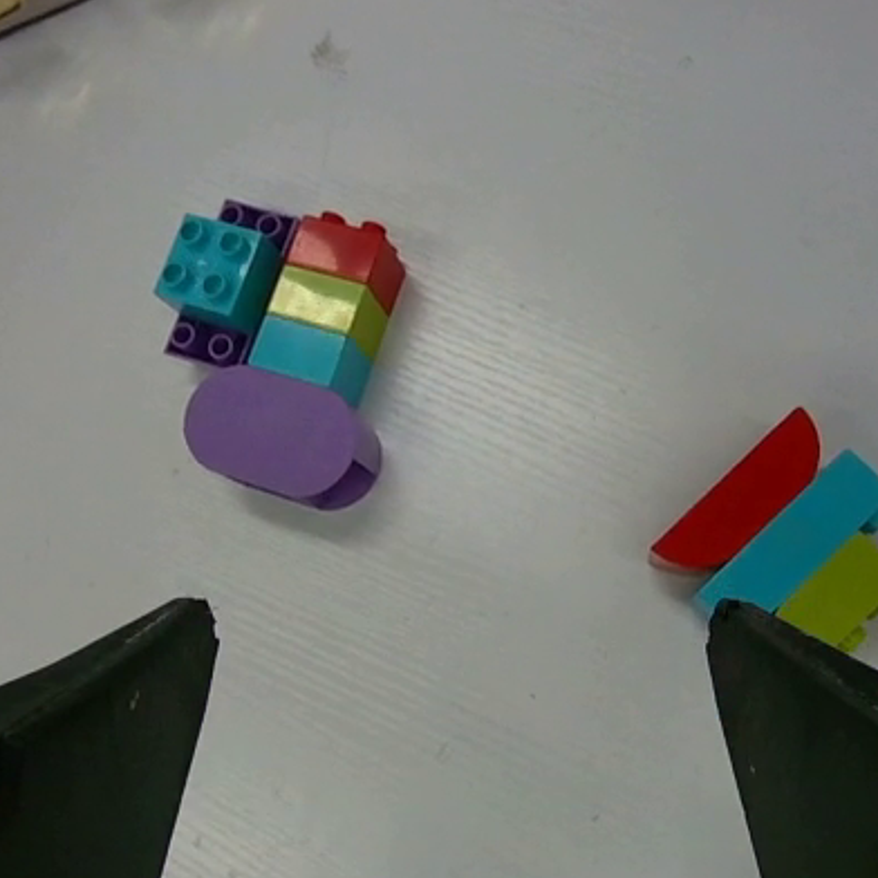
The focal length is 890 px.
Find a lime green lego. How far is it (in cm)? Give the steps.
Position in the image: (854, 587)
Edges: (818, 570), (866, 617)
Apparent size = sqrt((866 - 818)**2 + (617 - 570)**2) = 67 px
Actual size ~ 1.9 cm
Depth = focal length * actual size / apparent size = 890 * 1.9 / 67 = 25.2 cm
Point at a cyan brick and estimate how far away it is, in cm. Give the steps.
Position in the image: (845, 500)
Edges: (769, 522), (816, 570)
Apparent size = sqrt((816 - 769)**2 + (570 - 522)**2) = 67 px
Actual size ~ 1.9 cm
Depth = focal length * actual size / apparent size = 890 * 1.9 / 67 = 25.2 cm
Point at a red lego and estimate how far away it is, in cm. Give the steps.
Position in the image: (332, 247)
Edges: (298, 226), (404, 278)
Apparent size = sqrt((404 - 298)**2 + (278 - 226)**2) = 118 px
Actual size ~ 4.2 cm
Depth = focal length * actual size / apparent size = 890 * 4.2 / 118 = 31.7 cm
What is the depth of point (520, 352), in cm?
31.5
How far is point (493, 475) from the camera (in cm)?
30.9
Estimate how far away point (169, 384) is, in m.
0.338
